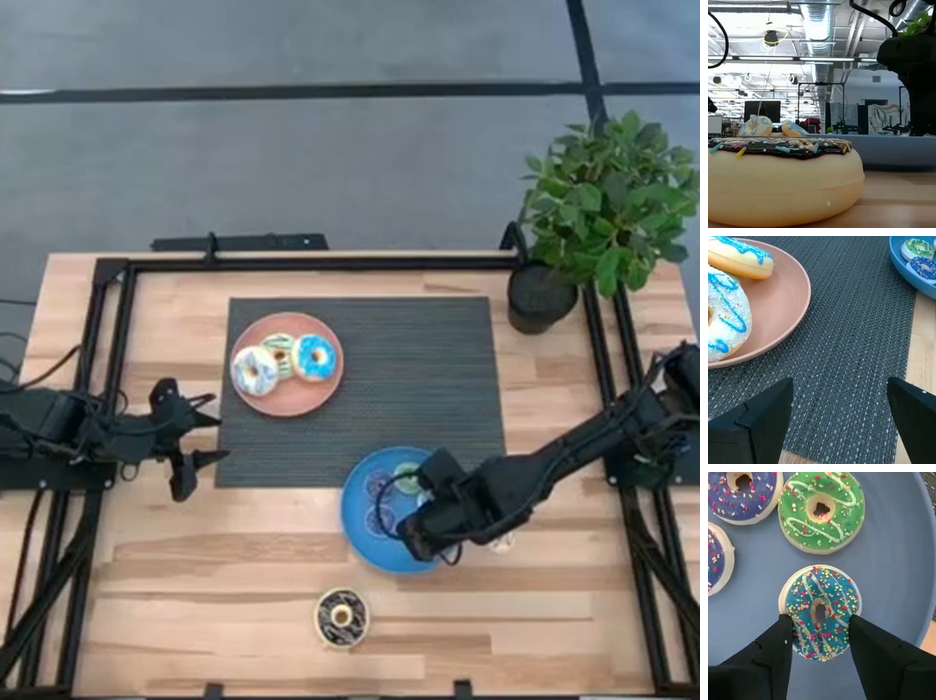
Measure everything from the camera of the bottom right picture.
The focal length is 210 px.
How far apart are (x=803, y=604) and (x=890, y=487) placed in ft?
0.25

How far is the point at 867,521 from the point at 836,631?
67mm

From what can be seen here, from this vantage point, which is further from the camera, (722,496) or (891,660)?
(722,496)

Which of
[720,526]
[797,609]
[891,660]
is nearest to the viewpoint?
[891,660]

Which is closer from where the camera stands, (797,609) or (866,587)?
(797,609)

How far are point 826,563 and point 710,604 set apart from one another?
0.262 feet

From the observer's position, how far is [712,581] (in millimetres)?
117

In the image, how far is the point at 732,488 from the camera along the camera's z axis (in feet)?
0.38

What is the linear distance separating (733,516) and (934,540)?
0.11 metres

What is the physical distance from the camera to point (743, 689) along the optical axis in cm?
3.7

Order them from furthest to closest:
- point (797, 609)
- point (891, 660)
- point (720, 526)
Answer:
point (720, 526) > point (797, 609) > point (891, 660)

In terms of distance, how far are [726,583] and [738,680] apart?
107mm

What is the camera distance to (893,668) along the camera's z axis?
0.217ft

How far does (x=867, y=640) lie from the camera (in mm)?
83

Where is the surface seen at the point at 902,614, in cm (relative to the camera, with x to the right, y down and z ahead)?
(4.4, 1.5, 11.8)

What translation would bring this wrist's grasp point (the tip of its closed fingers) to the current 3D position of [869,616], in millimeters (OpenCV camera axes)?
(29, -1, 19)

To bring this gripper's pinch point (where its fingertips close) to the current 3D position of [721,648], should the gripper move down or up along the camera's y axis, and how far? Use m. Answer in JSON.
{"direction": "down", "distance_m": 0.022}

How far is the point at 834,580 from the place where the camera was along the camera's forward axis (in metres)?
0.11

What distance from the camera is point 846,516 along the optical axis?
0.374 ft

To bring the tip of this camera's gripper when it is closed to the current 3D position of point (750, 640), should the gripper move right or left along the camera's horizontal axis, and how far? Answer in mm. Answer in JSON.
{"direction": "left", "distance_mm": 46}

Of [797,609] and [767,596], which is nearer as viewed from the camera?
[797,609]

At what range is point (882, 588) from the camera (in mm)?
127

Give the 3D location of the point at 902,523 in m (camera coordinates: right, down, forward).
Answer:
(0.043, -0.034, 0.116)

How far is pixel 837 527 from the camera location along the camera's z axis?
114mm

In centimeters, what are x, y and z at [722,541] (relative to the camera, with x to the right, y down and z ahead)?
(-5.9, -2.6, 11.7)

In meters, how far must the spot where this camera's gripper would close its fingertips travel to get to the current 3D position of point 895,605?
0.04
